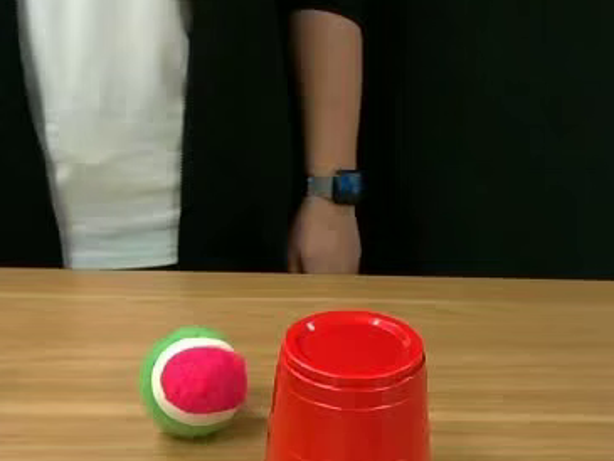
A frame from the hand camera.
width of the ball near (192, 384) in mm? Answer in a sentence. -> It measures about 63 mm.
